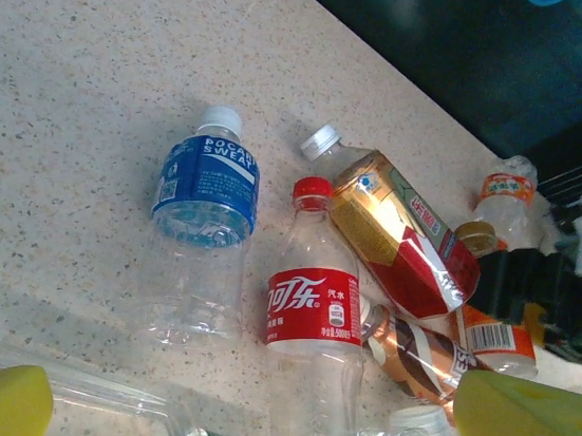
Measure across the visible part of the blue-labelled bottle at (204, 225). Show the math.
Physical size ≈ 5.8 cm
Edges: (152, 219), (251, 232)
Size in pixels = √((251 − 152)² + (232 − 219)²) = 100 px
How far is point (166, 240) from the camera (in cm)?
22.5
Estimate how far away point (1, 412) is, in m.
0.077
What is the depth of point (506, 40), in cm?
47.9
